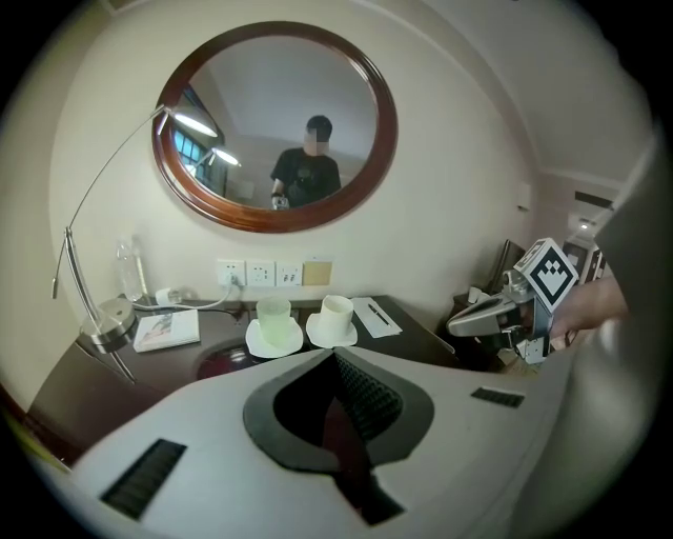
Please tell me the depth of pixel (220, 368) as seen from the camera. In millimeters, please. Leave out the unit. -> 259
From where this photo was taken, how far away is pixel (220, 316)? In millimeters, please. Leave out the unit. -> 408
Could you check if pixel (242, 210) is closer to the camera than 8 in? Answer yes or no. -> No.
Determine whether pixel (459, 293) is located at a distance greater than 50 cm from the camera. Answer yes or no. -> Yes.
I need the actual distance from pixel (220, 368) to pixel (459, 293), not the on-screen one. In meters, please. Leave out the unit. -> 1.408
